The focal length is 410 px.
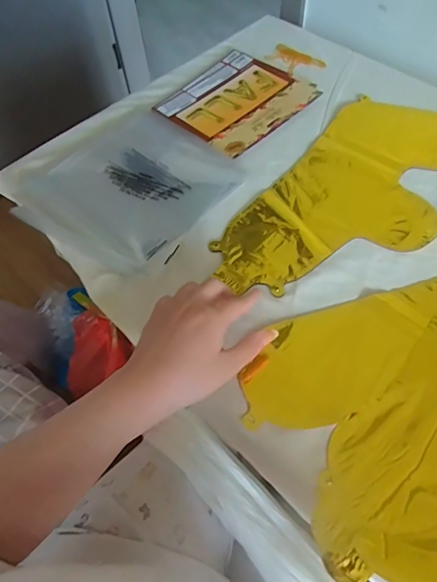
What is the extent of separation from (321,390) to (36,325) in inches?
37.57

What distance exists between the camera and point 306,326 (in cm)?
42.9

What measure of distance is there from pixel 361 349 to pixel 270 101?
40.1cm

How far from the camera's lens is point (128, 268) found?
45.6 cm

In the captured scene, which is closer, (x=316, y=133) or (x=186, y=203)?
(x=186, y=203)

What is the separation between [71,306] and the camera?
1.105 meters

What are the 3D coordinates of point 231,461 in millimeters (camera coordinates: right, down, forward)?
(18, 242, 587)

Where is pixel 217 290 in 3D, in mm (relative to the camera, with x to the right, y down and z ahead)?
(-1, 0, 389)

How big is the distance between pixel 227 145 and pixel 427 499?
464 millimetres

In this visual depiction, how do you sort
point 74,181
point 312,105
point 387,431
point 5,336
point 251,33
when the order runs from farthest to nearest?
point 5,336, point 251,33, point 312,105, point 74,181, point 387,431

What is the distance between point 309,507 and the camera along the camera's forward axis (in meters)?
0.340

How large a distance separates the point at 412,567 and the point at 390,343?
18.9 cm

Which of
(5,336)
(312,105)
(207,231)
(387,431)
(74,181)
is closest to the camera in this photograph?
(387,431)

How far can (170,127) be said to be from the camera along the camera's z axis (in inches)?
23.29

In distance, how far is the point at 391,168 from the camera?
1.790 ft

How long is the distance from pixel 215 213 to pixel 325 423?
10.53 inches

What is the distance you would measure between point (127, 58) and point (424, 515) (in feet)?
6.477

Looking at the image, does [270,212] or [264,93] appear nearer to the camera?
[270,212]

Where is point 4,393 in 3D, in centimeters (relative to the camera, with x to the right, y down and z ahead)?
(-38.9, 18.5, 75.1)

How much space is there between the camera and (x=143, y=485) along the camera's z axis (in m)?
0.551

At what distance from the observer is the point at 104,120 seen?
606 mm

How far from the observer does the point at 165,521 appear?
52.4 centimetres

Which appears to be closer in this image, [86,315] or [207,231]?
[207,231]
